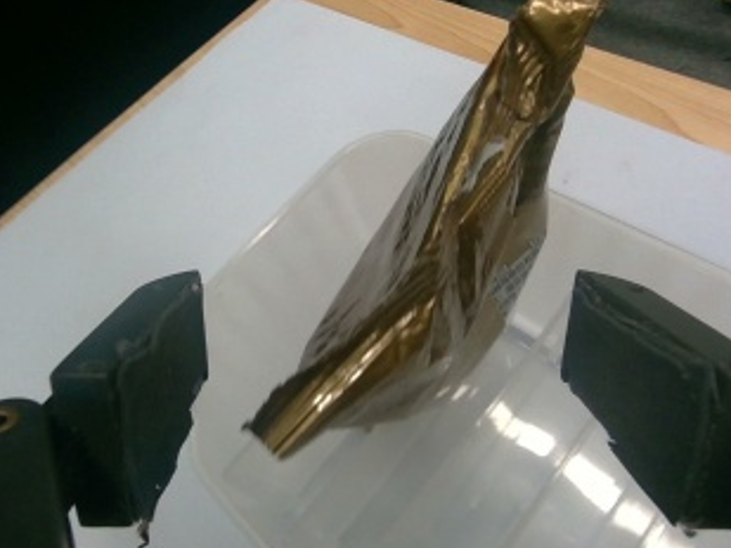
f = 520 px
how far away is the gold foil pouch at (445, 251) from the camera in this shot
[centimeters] 10 centimeters
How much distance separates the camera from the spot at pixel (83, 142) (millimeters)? 395 millimeters
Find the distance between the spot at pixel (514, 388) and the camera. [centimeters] 23 centimeters
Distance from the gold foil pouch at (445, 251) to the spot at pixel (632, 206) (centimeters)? 20 centimeters
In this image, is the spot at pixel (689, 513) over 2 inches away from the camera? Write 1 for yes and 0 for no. 1
